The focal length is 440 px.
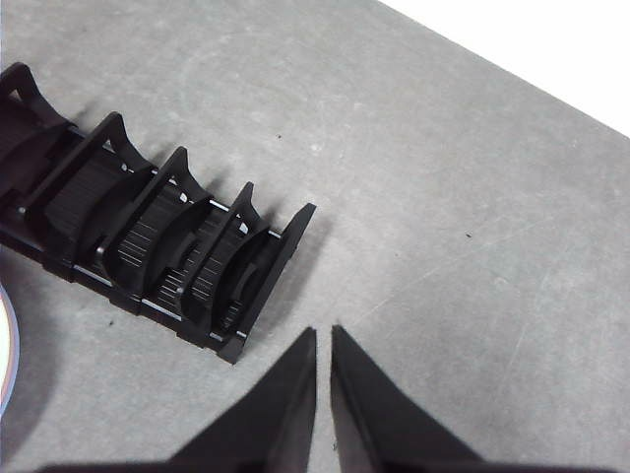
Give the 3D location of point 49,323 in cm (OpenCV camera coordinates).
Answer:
(-20.0, 6.5, 32.7)

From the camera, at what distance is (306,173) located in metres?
0.450

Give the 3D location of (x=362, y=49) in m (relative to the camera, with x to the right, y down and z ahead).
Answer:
(0.050, -0.231, 0.555)

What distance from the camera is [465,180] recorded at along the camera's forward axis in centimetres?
50.5

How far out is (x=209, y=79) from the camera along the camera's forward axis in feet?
1.538

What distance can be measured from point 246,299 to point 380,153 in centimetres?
23.1

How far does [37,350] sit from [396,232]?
31.8 cm

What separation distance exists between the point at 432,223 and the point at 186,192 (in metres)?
0.249

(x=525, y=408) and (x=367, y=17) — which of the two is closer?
(x=525, y=408)

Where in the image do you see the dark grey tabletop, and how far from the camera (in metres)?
(443, 197), 0.485 metres

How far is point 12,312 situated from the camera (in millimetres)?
299

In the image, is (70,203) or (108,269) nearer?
(108,269)

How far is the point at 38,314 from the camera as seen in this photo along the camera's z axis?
1.075 ft

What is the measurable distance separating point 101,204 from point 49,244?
0.049 metres

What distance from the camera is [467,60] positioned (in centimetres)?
60.3

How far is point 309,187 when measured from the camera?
0.443 m

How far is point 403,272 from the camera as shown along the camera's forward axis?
0.429m

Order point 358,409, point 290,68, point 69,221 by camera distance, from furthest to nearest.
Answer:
1. point 290,68
2. point 69,221
3. point 358,409
